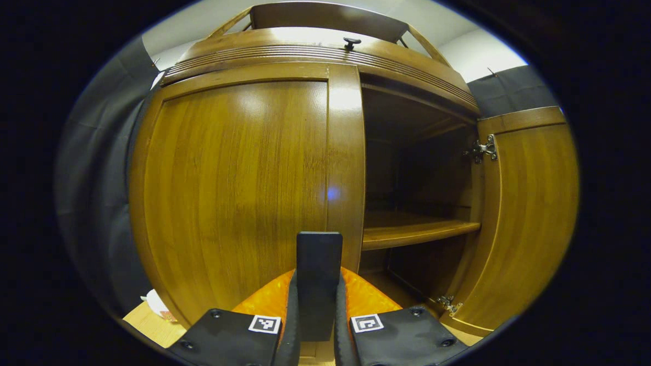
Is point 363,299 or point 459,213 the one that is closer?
point 363,299

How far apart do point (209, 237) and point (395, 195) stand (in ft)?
1.905

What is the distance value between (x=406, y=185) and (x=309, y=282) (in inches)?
19.98

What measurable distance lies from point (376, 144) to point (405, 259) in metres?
0.450

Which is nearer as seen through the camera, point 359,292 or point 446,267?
point 359,292

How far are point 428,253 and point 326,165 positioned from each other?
43.7 centimetres

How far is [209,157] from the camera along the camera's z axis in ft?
0.477

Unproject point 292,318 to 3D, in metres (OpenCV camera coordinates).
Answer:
(-0.017, 0.085, 0.068)

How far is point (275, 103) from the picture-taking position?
15.8cm

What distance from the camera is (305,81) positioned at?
0.164 meters

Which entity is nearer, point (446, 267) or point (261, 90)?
point (261, 90)

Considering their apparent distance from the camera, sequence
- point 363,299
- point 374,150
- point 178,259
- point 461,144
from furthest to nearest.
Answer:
point 374,150 > point 461,144 > point 178,259 > point 363,299

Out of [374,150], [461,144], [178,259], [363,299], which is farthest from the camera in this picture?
[374,150]

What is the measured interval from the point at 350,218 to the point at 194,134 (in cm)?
18.9

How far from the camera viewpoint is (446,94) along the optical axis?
0.672 ft

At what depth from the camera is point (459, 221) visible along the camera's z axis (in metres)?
0.283

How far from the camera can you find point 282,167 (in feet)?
0.510

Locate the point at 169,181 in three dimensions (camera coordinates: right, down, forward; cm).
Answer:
(-16.6, -0.5, 13.4)

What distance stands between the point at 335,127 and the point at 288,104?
0.055 meters

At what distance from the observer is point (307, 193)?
0.512 ft

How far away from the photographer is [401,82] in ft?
0.640

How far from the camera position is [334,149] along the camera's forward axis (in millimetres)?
158

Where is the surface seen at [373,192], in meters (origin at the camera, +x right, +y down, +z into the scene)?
(0.164, 0.034, 0.588)
